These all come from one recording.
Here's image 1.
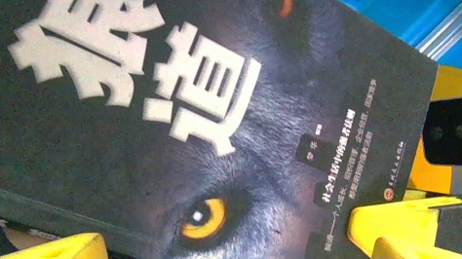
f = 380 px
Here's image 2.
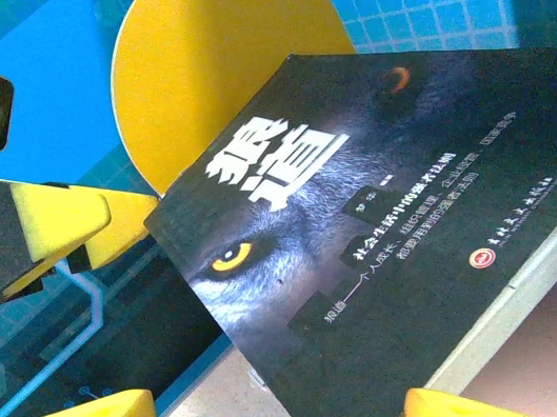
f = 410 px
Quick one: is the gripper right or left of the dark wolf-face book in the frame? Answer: left
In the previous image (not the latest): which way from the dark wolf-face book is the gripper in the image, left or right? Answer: right
